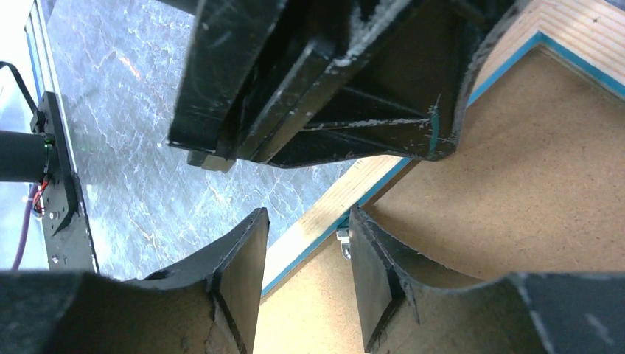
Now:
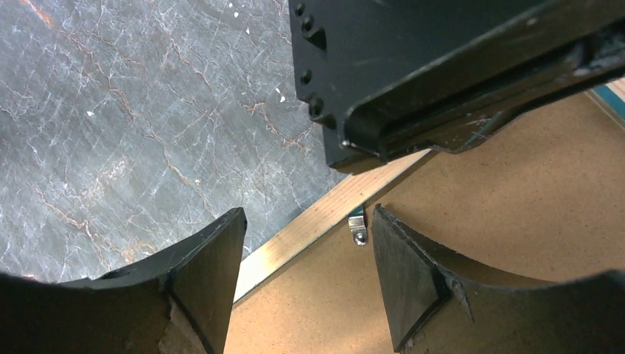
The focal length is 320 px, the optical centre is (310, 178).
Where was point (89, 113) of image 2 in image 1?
[158, 144]
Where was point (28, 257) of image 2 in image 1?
[118, 262]
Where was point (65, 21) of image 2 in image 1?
[147, 74]
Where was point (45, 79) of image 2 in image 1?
[134, 120]
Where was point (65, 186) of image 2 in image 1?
[141, 205]
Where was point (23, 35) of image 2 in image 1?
[124, 88]
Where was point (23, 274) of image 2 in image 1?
[114, 276]
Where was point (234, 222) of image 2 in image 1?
on the gripper
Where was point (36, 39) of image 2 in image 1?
[131, 90]
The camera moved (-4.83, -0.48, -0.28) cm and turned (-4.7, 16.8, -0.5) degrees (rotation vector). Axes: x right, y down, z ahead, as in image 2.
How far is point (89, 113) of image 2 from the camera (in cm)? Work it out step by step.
Match in image 1: (158, 144)
Lens distortion: small
Corrected for the turn = (158, 144) rotated by (4.7, -16.8, 0.5) degrees = (17, 104)
Shift in x = 17 - 89 = -72 px
Pixels from centre = 17 - 310 = -293 px
Depth = (focal length * move right - pixels from centre * move ahead) / shift = (320 * (-4.83) - (-293) * (-0.28)) / (-72) = (-1545.6 - 82.04) / (-72) = -1627.64 / (-72) = 22.6 cm
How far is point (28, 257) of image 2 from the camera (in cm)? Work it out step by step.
Match in image 1: (118, 262)
Lens distortion: small
Corrected for the turn = (118, 262) rotated by (4.7, -16.8, 0.5) degrees = (-37, 251)
Shift in x = -37 - 28 = -65 px
Pixels from centre = -37 - 310 = -347 px
Depth = (focal length * move right - pixels from centre * move ahead) / shift = (320 * (-4.83) - (-347) * (-0.28)) / (-65) = (-1545.6 - 97.16) / (-65) = -1642.76 / (-65) = 25.3 cm
